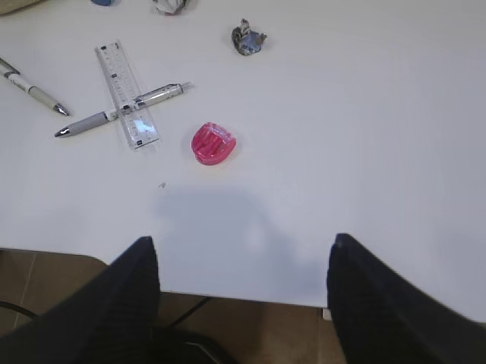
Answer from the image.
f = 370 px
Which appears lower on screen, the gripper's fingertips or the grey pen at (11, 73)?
The gripper's fingertips.

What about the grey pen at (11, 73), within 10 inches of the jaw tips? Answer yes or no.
No.

